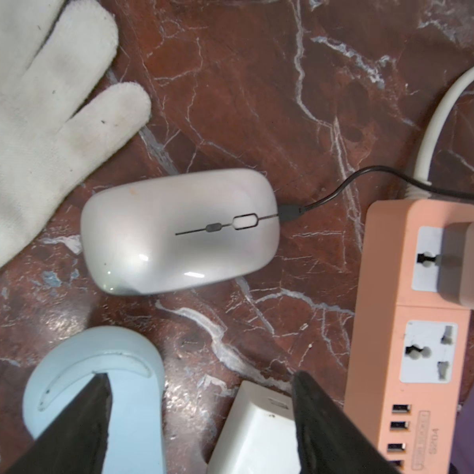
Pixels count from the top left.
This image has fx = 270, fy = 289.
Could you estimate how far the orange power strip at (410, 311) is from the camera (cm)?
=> Depth: 14.8 centimeters.
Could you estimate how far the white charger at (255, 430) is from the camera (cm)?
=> Depth: 14.7 centimeters.
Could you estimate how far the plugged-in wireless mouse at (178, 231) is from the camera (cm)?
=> Depth: 13.6 centimeters.
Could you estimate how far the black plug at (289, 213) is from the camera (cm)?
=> Depth: 16.2 centimeters.
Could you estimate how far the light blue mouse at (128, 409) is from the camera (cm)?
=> Depth: 12.4 centimeters.
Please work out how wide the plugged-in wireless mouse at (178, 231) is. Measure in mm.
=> About 55 millimeters.
